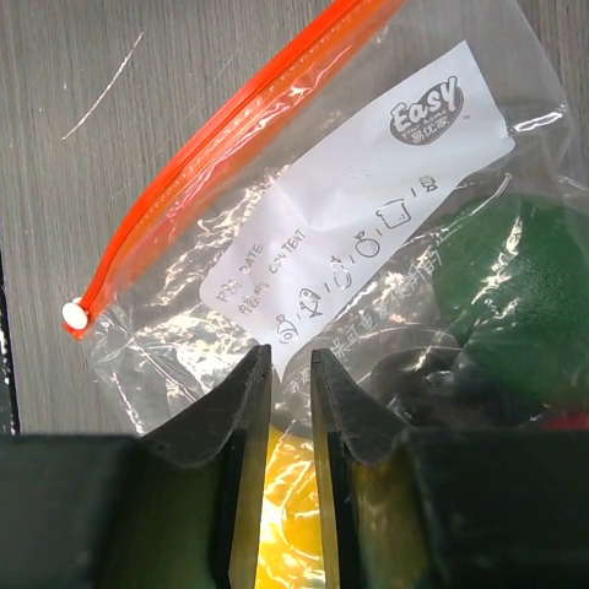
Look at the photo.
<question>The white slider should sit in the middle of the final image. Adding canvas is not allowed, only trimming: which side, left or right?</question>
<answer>right</answer>
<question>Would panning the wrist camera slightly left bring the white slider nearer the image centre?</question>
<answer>yes</answer>
